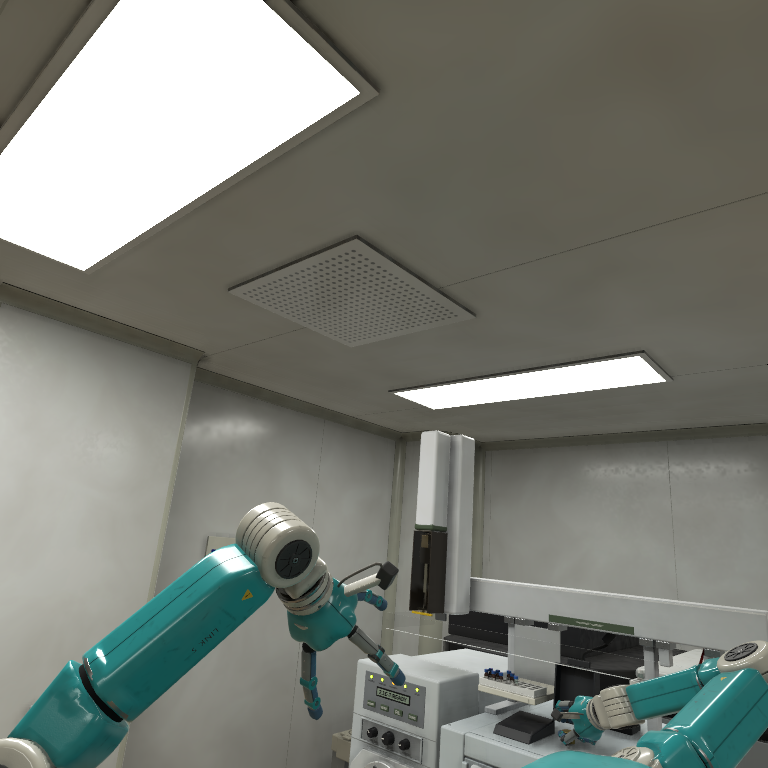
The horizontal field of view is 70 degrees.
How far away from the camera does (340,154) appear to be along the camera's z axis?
1.13 meters

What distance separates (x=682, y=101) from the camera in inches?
36.65

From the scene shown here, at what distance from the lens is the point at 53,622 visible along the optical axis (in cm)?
190.7

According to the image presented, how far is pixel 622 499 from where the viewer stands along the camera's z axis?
3.22 metres

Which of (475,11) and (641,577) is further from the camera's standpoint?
(641,577)

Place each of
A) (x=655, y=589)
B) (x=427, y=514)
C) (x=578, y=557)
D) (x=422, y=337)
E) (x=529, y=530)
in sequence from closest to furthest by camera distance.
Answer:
1. (x=427, y=514)
2. (x=422, y=337)
3. (x=655, y=589)
4. (x=578, y=557)
5. (x=529, y=530)

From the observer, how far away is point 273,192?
4.160 ft

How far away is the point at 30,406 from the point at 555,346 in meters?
1.90

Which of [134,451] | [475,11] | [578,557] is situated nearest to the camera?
[475,11]

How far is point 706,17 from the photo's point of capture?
0.79m

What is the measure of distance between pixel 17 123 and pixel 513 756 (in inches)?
65.43

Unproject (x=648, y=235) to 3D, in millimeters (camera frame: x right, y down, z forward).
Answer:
(633, -355, 1314)

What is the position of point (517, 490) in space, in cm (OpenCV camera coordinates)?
(89.3, 71.3, 367.4)

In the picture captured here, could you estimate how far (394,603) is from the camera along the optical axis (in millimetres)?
3518

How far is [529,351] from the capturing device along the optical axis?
6.932ft

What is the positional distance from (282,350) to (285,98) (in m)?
1.43

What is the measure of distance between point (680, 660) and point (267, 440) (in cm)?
209.7

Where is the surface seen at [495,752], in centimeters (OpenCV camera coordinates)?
(24.4, 80.8, 120.3)

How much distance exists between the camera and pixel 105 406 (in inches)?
83.94

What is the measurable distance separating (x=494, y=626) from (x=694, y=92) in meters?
1.89

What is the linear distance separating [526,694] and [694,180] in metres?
1.20

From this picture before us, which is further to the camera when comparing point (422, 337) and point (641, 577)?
point (641, 577)

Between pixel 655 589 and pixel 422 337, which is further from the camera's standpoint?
pixel 655 589
